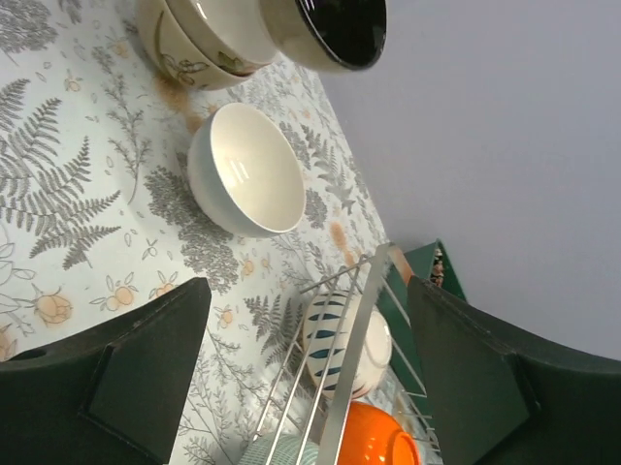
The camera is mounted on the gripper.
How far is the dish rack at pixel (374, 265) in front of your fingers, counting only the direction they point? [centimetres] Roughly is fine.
13
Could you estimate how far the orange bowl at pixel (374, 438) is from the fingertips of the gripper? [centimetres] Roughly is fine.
25
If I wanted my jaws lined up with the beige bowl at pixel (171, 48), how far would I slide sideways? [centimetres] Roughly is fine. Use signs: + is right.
-11
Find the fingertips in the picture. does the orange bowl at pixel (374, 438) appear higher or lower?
lower
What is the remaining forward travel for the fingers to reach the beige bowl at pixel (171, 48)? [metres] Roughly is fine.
0.23
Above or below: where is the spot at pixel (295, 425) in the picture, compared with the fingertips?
below
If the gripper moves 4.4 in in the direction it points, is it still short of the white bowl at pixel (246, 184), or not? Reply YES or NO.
YES
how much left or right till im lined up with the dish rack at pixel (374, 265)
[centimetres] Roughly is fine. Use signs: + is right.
+6
